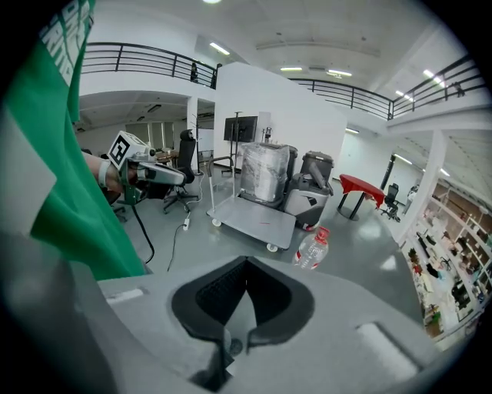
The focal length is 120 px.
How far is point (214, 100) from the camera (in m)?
3.236
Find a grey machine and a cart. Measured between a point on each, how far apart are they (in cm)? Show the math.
Grey machine: pixel (310, 189), depth: about 132.4 cm
Cart: pixel (254, 214), depth: about 152.4 cm
Gap across the image: about 76.2 cm
Depth gap = 152.4 - 132.4 = 20.0 cm
Straight-line distance = sqrt(gap across the image^2 + depth gap^2) = sqrt(76.2^2 + 20.0^2) = 78.8 cm
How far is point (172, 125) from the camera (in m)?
5.027
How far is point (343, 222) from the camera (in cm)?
178.2
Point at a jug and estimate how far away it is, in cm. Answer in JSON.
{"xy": [310, 249], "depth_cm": 85.8}
